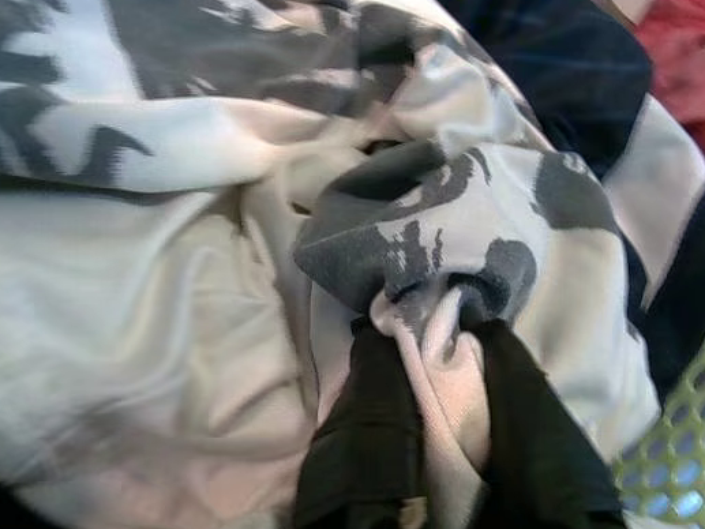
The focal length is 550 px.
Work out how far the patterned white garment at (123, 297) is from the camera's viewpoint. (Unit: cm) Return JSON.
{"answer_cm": 11.7}
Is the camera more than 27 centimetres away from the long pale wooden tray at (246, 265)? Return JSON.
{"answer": null}
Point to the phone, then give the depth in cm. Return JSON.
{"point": null, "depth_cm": null}
